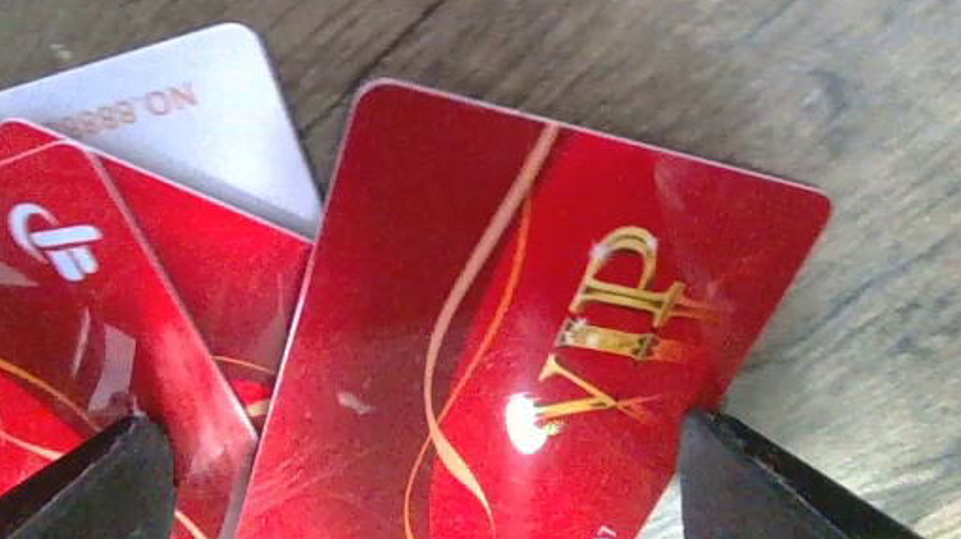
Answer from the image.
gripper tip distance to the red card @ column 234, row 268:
36 mm
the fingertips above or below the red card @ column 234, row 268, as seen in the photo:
below
